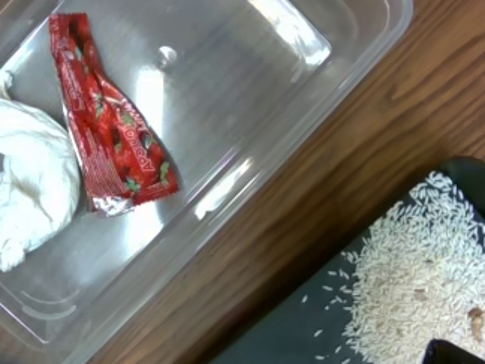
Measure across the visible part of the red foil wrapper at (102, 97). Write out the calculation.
Real size ≈ 13.0 cm
Edges: (75, 14), (138, 205)
Size in the image = √((138 − 75)² + (205 − 14)²) = 201 px
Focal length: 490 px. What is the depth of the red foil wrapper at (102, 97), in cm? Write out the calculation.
Distance = focal length × real size ÷ size in the image = 490 × 13.0 ÷ 201 = 31.7 cm
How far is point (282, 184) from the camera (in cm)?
34.0
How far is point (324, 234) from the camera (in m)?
0.342
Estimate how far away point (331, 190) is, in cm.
33.9
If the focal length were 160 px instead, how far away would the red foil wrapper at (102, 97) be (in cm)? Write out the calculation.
Distance = focal length × real size ÷ size in the image = 160 × 13.0 ÷ 201 = 10.3 cm
